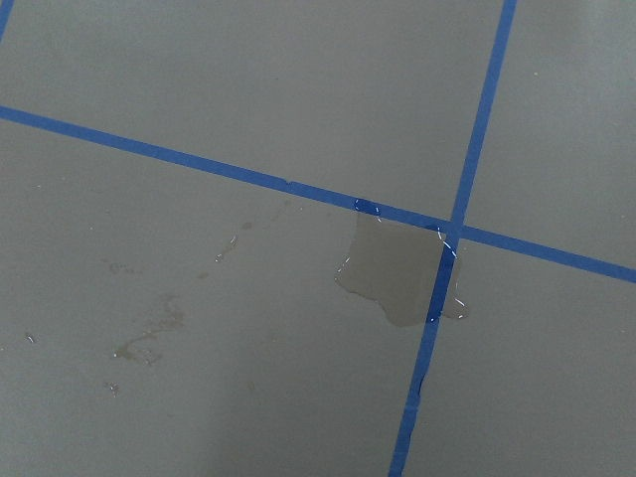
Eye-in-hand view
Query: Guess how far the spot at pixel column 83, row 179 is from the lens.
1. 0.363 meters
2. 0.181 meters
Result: 1
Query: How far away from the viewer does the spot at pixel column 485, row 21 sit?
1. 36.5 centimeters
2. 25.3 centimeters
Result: 1
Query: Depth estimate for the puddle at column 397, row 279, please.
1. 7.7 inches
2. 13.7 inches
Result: 2
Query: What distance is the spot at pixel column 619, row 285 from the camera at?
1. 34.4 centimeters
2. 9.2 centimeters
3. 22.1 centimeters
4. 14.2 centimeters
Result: 1
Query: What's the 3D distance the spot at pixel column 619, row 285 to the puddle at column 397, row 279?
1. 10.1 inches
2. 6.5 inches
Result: 2
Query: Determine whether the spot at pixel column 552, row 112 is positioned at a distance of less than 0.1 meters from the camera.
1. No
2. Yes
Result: 1
